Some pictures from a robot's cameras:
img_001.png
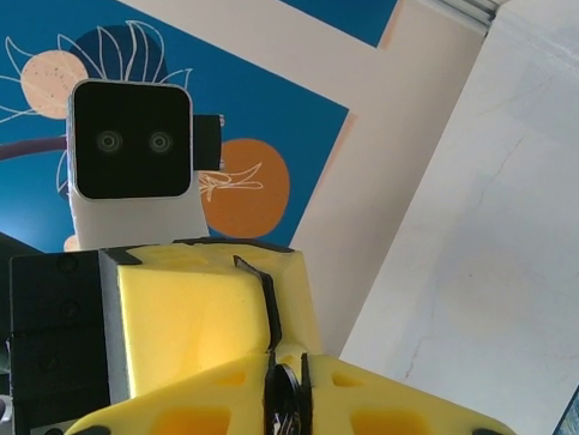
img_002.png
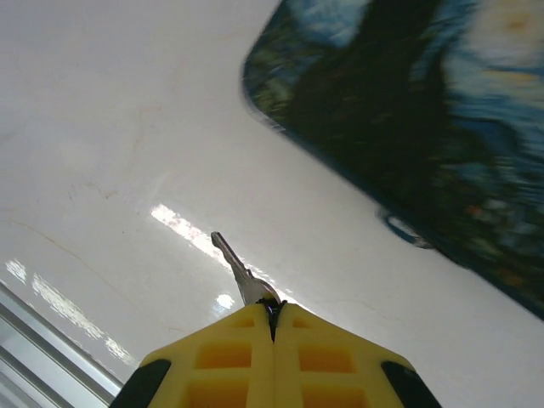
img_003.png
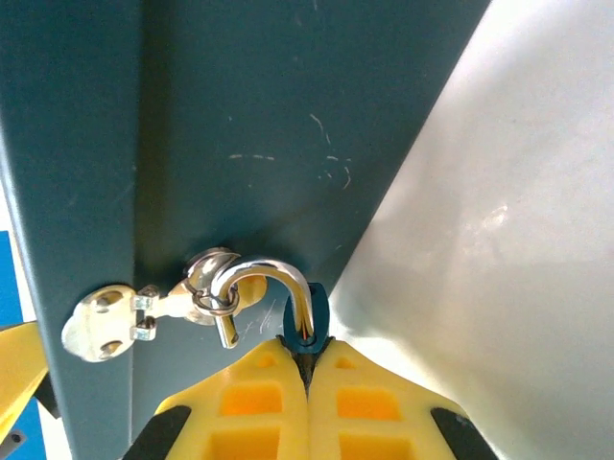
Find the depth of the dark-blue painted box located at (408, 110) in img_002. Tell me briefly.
It's 9.9 cm away.
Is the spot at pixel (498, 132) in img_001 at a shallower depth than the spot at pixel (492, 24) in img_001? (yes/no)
Yes
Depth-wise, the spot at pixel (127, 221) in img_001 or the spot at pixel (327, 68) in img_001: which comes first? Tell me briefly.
Pretty sure it's the spot at pixel (127, 221) in img_001.
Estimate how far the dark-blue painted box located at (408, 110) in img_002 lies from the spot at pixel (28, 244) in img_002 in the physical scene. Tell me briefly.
My estimate is 25.3 cm.
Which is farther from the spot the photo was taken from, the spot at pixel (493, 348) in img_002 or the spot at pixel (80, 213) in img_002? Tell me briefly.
The spot at pixel (80, 213) in img_002 lies farther out.
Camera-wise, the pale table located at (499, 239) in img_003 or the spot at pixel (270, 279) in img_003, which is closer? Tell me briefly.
It's the pale table located at (499, 239) in img_003.
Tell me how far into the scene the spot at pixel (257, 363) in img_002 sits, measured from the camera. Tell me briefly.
I'd say 6.3 cm.
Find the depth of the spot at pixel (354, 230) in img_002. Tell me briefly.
Close to 17.9 cm.
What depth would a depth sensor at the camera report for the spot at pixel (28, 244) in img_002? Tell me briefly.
That's 23.0 cm.
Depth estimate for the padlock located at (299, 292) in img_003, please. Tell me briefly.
Roughly 8.3 cm from the viewpoint.
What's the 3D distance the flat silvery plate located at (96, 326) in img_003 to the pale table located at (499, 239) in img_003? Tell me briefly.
Straight line: 7.9 cm.
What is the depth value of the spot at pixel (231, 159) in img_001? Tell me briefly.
It's roughly 75.8 cm from the lens.
